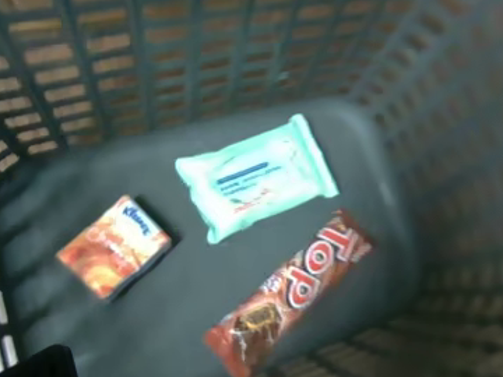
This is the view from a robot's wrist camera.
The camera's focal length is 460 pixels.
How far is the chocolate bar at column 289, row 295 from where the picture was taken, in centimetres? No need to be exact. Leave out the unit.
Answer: 40
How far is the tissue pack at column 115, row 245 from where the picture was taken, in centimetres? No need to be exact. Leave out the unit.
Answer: 36
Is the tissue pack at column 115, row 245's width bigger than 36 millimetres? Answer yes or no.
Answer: Yes.
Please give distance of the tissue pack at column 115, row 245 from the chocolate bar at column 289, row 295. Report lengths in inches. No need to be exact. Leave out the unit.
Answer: 6
